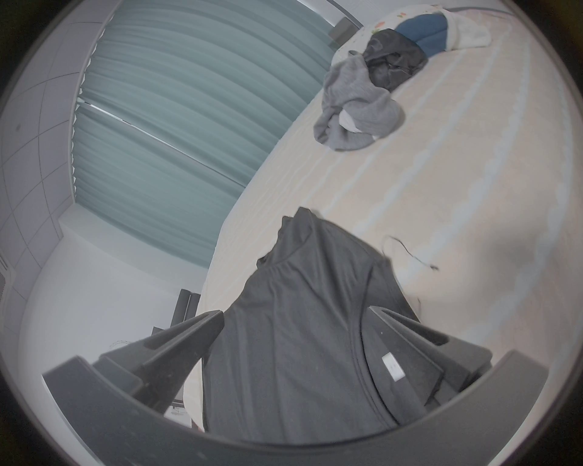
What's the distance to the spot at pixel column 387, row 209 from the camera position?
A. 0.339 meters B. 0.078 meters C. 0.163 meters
C
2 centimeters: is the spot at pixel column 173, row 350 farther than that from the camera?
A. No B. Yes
B
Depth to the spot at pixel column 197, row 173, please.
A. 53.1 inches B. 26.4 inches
A
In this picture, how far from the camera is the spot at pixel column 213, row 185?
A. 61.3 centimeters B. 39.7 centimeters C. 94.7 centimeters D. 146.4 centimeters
D
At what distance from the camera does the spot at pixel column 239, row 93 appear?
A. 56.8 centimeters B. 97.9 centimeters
B
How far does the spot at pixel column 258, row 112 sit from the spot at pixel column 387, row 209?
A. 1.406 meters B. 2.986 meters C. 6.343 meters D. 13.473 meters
A
